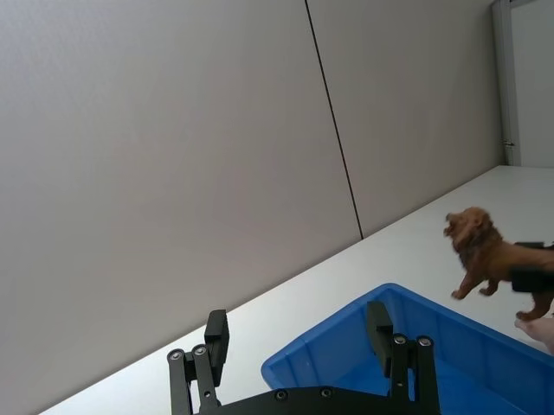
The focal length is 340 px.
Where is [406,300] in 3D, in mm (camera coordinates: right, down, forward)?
(135, 104, 359)

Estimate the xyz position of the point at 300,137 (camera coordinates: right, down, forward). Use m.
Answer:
(0.037, -0.108, 0.566)

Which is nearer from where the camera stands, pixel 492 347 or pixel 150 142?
pixel 492 347

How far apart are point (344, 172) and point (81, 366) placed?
50.4 cm

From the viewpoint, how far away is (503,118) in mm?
753

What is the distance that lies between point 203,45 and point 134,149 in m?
0.175

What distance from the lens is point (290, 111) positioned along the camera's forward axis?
1.807ft

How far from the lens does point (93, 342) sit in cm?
46.7

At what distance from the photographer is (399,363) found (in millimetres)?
141

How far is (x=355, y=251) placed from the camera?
0.616 metres

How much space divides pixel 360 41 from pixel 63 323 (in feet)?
2.063

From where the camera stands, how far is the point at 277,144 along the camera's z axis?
1.801 ft

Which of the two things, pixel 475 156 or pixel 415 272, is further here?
pixel 475 156

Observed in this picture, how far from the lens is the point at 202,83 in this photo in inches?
19.02

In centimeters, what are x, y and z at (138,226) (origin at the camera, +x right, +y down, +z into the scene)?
(-19.5, 3.3, 47.1)

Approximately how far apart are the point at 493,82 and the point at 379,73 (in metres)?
0.325

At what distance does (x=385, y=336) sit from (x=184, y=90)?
42.6 cm

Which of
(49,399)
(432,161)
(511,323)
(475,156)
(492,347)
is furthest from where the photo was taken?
(475,156)

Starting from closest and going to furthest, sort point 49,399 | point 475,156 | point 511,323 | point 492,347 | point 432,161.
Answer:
1. point 492,347
2. point 511,323
3. point 49,399
4. point 432,161
5. point 475,156

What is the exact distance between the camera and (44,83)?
0.401 metres

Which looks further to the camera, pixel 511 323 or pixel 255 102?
pixel 255 102

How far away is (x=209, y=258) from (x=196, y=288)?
50 millimetres

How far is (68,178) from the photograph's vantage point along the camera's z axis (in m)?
0.426
